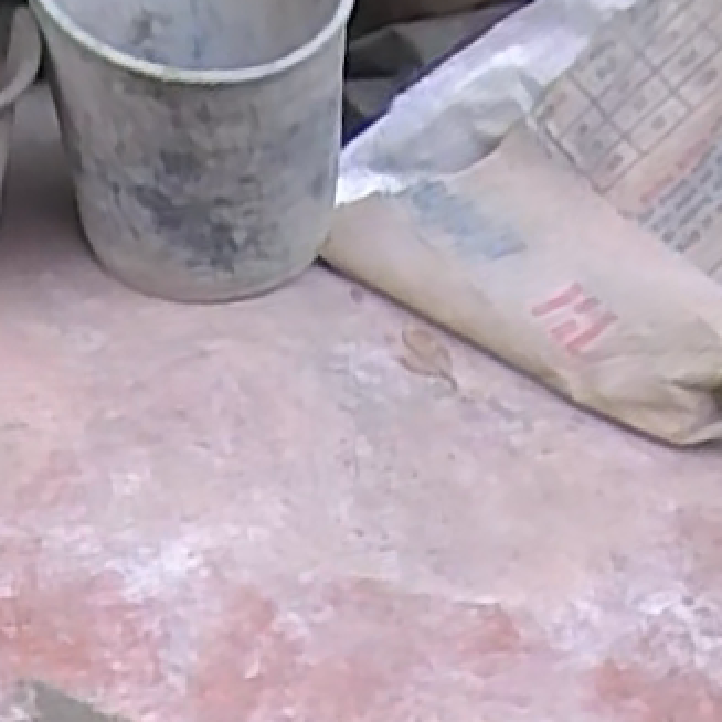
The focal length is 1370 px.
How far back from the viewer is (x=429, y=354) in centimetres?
88.5

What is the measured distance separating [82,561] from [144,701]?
9.5cm

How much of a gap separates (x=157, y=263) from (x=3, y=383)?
134 millimetres

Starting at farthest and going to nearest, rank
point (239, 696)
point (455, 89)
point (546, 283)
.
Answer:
point (455, 89), point (546, 283), point (239, 696)

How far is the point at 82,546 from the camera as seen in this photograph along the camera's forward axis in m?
0.70

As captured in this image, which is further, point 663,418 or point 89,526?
point 663,418

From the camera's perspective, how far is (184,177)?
0.81 m

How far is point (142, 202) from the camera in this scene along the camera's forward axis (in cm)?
84.1

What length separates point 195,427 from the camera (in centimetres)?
80.1

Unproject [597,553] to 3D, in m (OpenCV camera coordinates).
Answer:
(0.126, 0.103, 0.735)

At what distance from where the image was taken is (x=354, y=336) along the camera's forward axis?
894 mm

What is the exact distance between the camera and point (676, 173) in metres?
0.97

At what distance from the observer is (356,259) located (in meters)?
0.96

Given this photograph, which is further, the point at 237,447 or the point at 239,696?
the point at 237,447

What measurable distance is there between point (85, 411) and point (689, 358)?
35.4 centimetres

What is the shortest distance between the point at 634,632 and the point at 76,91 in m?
0.44

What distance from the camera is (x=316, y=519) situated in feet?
2.43

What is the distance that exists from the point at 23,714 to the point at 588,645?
278mm

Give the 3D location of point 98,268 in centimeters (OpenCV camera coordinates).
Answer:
(-17.5, -6.1, 90.6)

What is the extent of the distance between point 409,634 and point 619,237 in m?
0.38

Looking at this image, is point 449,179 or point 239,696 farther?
point 449,179

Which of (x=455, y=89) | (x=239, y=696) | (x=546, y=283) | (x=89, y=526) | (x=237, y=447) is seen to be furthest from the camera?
(x=455, y=89)

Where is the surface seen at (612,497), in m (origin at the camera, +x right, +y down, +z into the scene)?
(0.143, 0.079, 0.784)
